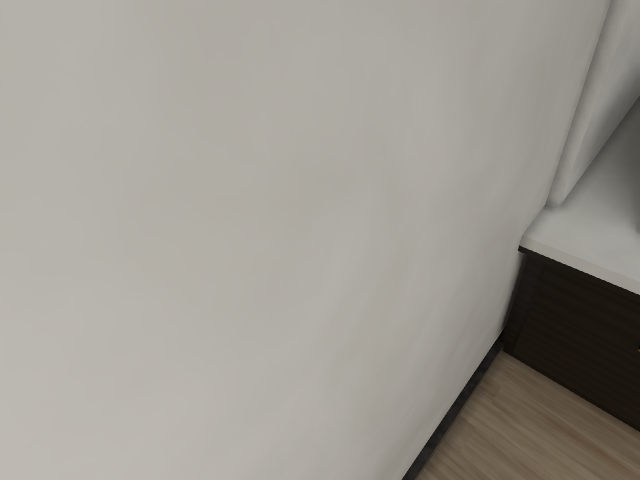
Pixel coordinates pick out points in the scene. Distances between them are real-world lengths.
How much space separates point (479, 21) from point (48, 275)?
514 millimetres

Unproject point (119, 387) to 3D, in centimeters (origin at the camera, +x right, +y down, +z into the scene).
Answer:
(-16.0, 11.7, 28.9)

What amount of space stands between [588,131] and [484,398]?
1272 millimetres

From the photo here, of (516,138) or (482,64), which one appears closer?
(482,64)

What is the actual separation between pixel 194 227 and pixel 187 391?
17.3cm

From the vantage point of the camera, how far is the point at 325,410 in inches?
24.21

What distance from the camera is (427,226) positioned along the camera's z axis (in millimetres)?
597

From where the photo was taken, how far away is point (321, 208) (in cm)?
37.8

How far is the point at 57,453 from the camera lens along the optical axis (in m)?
0.274

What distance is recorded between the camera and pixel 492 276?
112.6cm

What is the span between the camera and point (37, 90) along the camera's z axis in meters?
0.179

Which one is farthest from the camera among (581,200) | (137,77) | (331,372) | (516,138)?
(581,200)

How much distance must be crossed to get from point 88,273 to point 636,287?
1305 millimetres

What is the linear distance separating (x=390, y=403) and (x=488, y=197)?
54.0 centimetres

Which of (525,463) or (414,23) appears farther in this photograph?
(525,463)

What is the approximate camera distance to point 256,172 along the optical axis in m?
0.297

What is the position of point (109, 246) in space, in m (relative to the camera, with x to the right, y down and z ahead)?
(-0.137, 0.004, 0.236)

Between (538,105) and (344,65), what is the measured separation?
0.619 m

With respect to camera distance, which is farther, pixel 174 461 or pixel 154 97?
pixel 174 461

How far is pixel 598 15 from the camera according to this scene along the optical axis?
0.782 metres

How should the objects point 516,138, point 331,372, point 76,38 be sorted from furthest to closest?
point 516,138, point 331,372, point 76,38

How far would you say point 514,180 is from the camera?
0.852 metres

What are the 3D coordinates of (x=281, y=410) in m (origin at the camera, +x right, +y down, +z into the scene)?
(-0.053, 0.235, 0.502)
